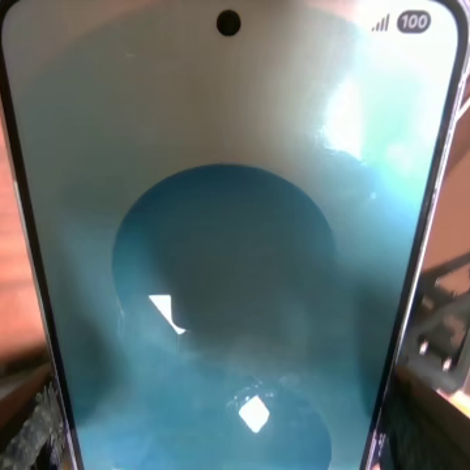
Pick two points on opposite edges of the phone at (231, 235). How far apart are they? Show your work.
Real size ≈ 7.0 cm
Endpoints: (26, 235), (426, 235)
Size in pixels = 426 - 26 = 400 px
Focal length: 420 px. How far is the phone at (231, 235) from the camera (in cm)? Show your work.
Distance from the camera = focal length * real size / size in pixels = 420 * 7.0 / 400 = 7.3 cm
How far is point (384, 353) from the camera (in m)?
0.08
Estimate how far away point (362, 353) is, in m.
0.08
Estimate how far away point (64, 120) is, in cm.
6.7
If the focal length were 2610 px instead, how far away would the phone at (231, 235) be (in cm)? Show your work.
Distance from the camera = focal length * real size / size in pixels = 2610 * 7.0 / 400 = 45.7 cm
